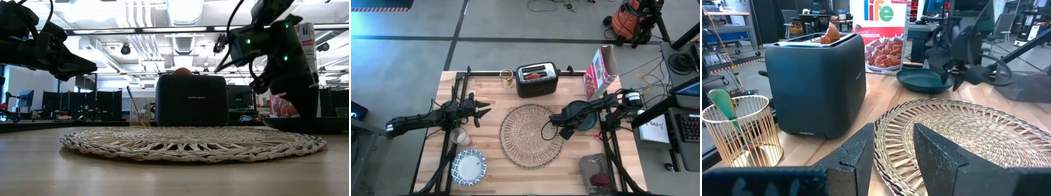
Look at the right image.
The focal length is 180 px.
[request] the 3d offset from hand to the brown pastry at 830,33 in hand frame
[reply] 9.8 cm left / 6.0 cm up / 24.8 cm forward.
